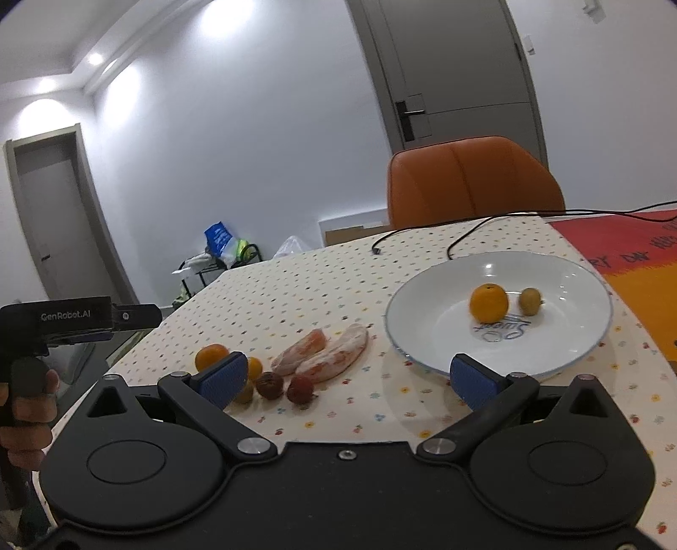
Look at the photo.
How far from the camera would you say the spot at x=316, y=195 is? 73.7 inches
From where the camera stands, is the spot at x=198, y=75 or the spot at x=291, y=405 closer? The spot at x=291, y=405
the depth at the spot at x=345, y=325? 14.3 inches
